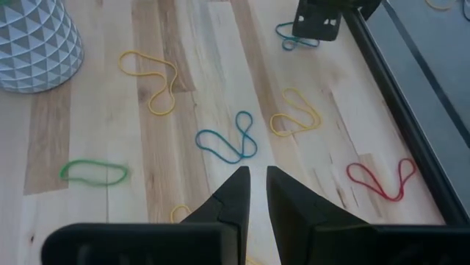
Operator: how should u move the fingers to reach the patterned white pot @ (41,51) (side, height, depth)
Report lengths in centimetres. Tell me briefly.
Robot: About 23.7 centimetres to the left, 4.9 centimetres up and 19.5 centimetres forward.
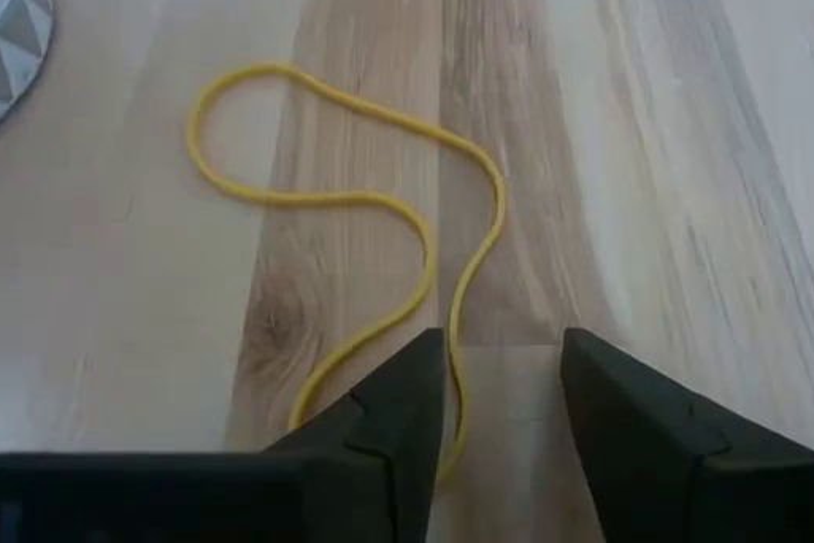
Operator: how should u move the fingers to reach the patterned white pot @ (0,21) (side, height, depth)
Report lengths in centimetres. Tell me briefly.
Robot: About 12.4 centimetres to the left, 6.7 centimetres up and 4.4 centimetres forward.
